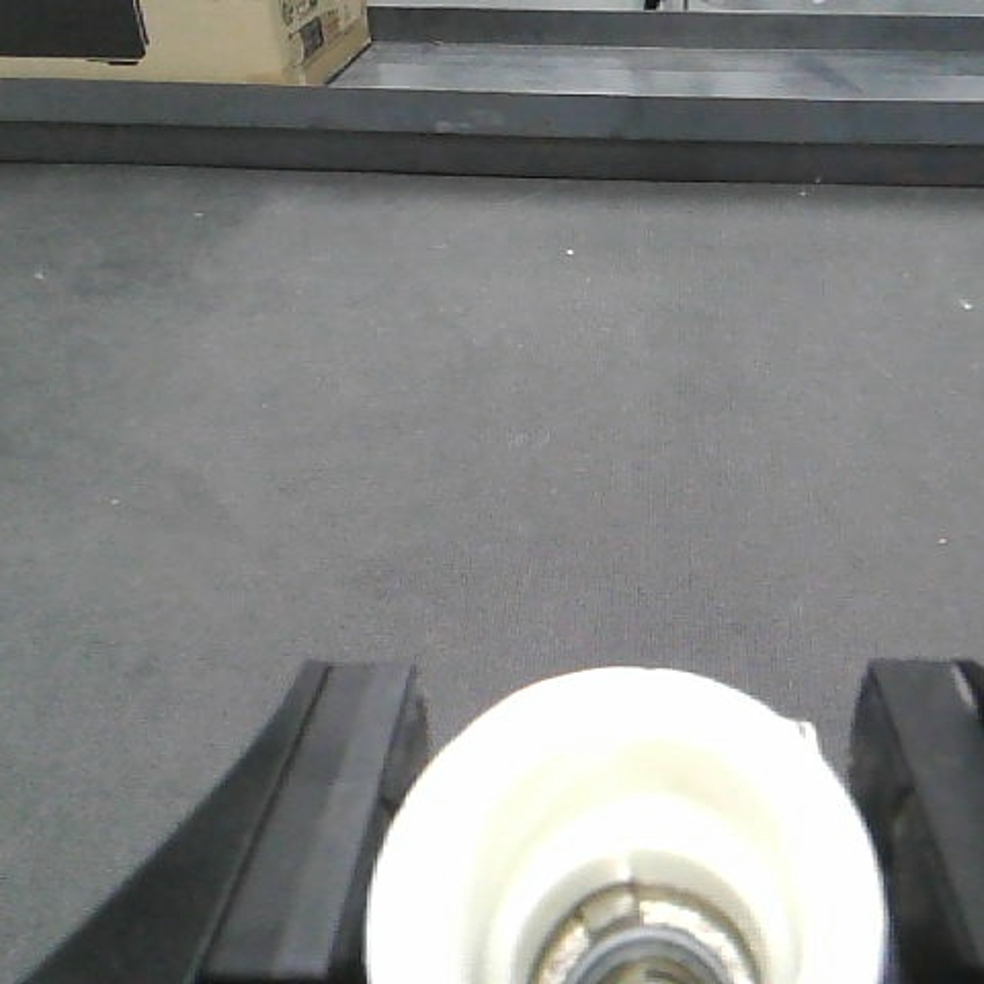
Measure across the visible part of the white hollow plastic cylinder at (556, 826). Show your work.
True size ~ 4.1 cm
Edges: (392, 826), (862, 826)
Apparent size = 862 - 392 = 470 px
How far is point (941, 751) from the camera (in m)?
0.092
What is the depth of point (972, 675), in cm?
10.4
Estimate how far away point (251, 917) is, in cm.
7.4
